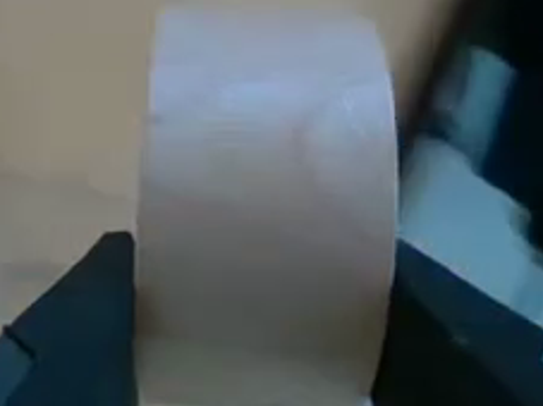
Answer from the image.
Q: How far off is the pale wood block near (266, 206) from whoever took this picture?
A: 3.6 inches.
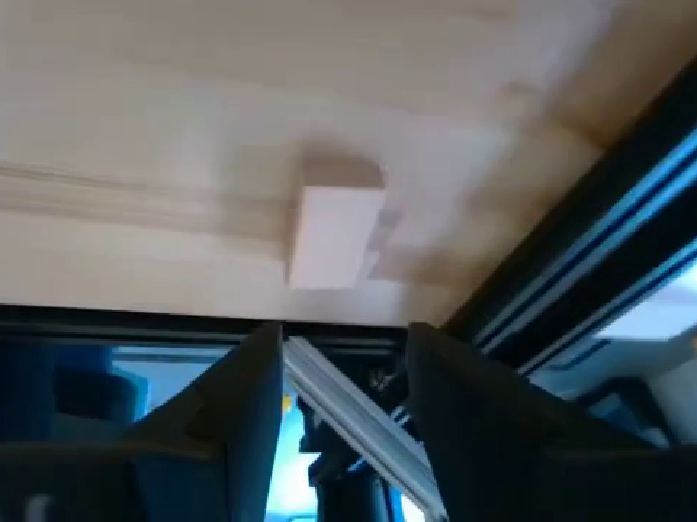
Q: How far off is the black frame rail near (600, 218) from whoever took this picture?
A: 8.0 inches.
